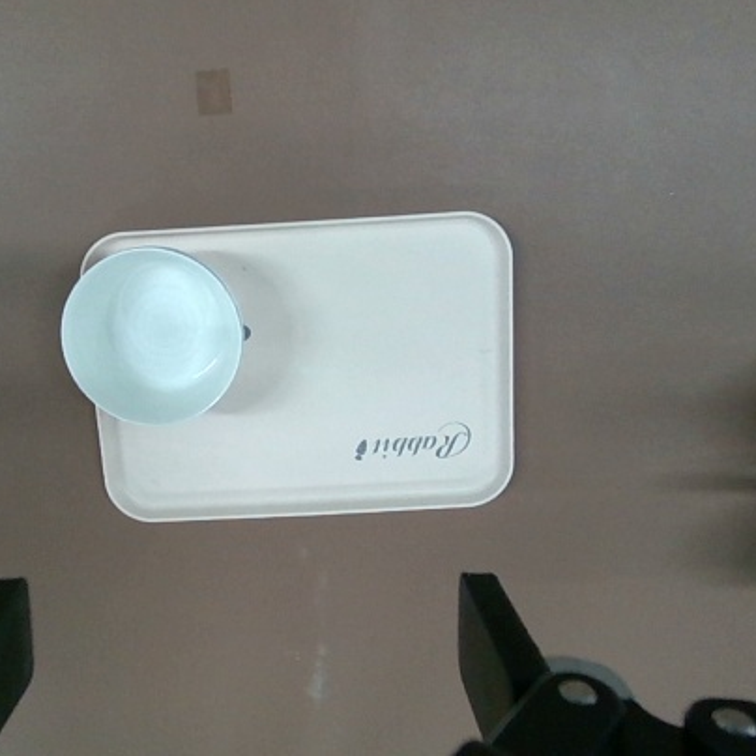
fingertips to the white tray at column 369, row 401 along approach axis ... 37.2 cm
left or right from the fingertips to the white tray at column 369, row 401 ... right
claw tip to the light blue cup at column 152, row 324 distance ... 36.7 cm
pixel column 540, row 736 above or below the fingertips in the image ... below
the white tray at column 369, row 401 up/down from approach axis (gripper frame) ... down: 3.4 cm
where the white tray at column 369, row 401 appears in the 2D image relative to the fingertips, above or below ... above
